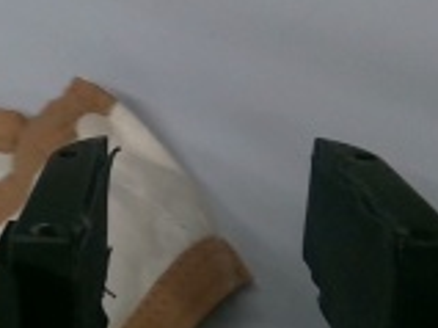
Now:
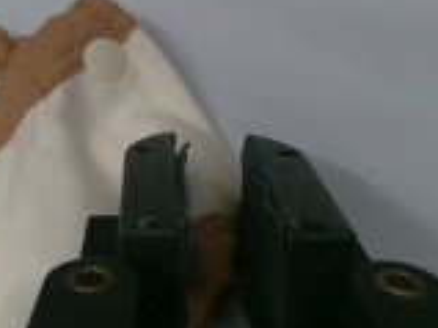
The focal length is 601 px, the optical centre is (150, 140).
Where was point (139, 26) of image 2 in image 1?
[119, 101]
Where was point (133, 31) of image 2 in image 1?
[114, 106]
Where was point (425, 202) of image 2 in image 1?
hidden
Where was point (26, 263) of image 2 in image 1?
hidden
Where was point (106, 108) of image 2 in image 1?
hidden
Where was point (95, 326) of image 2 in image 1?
on the gripper
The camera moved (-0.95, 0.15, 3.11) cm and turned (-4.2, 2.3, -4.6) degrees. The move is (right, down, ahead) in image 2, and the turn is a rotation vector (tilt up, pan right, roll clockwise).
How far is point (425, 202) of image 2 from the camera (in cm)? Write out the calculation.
In image 1: hidden, so can't triangulate
Depth ~ 10.9 cm
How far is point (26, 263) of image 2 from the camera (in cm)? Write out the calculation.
In image 1: hidden, so can't triangulate
Depth ~ 10.1 cm
